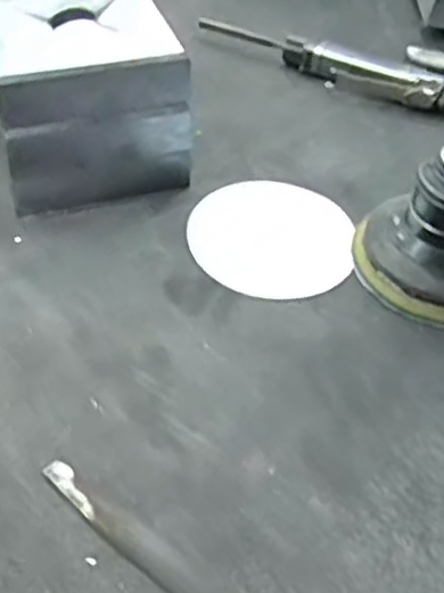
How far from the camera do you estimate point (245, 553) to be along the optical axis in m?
0.371

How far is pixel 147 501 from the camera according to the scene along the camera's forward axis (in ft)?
1.260

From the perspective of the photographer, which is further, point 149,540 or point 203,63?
point 203,63

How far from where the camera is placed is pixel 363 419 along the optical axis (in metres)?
0.427

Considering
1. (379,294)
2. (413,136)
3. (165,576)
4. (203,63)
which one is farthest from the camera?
(203,63)

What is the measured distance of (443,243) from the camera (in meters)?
0.467

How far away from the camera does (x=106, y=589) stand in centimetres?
35.5

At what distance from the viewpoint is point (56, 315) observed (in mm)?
460

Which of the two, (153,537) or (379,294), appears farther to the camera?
(379,294)

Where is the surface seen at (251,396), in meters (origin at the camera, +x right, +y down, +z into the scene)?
(0.016, 0.056, 0.431)

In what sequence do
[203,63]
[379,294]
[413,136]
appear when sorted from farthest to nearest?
[203,63] > [413,136] > [379,294]

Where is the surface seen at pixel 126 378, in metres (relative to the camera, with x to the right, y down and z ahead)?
(-0.055, 0.047, 0.434)

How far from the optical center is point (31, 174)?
0.504m

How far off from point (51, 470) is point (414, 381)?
0.211 metres

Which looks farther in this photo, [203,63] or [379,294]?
[203,63]

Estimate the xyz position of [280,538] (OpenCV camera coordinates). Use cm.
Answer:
(2.8, 11.8, 37.7)

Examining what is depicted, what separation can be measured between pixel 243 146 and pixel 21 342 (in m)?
0.258

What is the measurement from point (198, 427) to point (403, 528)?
115 millimetres

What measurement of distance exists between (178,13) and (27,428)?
507 mm

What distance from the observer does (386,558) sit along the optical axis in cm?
37.5

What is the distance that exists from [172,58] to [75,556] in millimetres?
313

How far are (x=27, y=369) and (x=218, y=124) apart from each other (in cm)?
28.6

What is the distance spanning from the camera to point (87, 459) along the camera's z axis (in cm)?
39.7
